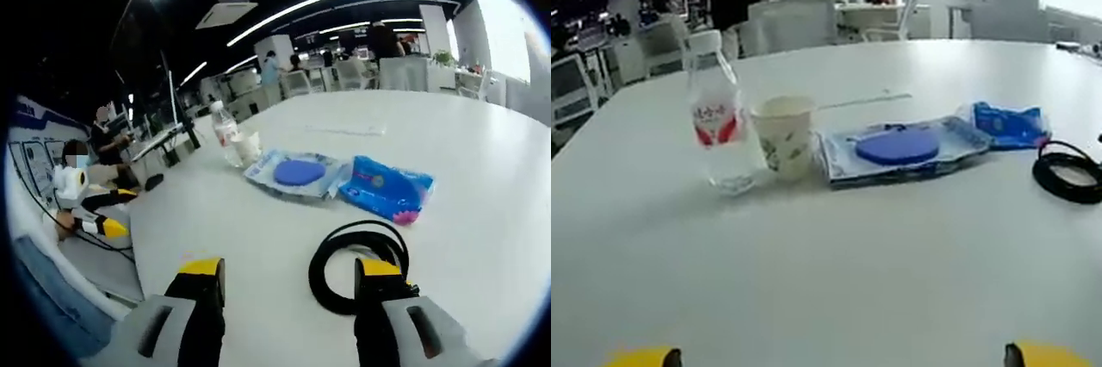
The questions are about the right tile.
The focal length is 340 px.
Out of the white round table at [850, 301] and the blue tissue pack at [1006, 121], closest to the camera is the white round table.
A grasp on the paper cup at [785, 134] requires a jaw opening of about 2.3 in.
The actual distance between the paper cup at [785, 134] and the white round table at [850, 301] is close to 7.4 in.
